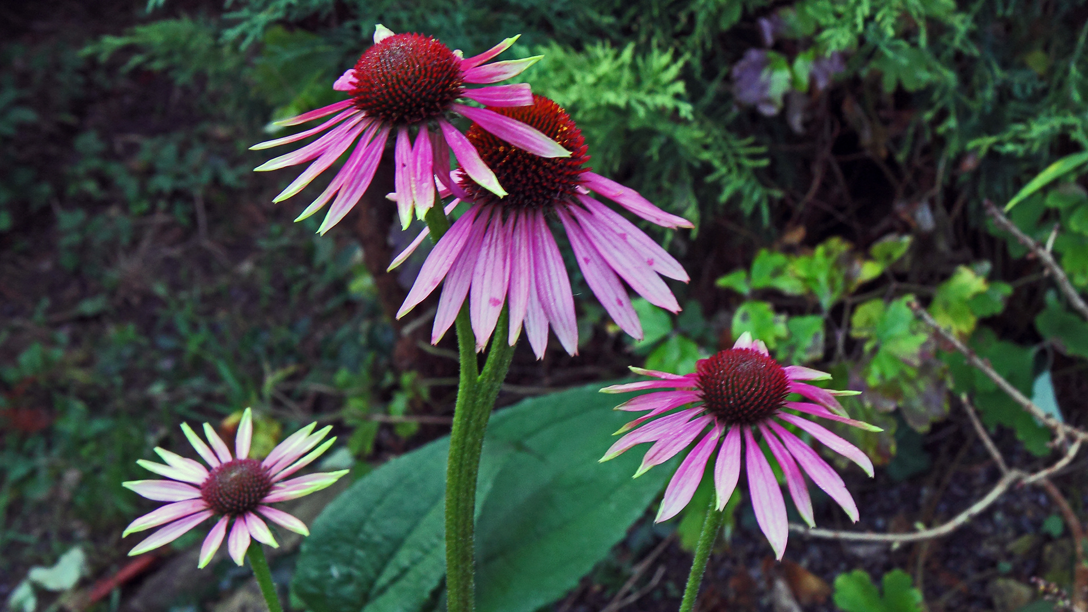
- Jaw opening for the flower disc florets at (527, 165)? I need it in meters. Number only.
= 0.035
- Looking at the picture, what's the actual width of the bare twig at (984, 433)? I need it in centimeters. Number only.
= 0.3
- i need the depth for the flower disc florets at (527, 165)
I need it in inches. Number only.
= 11.6
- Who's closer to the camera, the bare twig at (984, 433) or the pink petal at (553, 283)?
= pink petal
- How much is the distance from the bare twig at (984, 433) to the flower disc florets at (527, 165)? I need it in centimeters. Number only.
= 23.7
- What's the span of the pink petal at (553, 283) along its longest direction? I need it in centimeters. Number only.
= 3.7
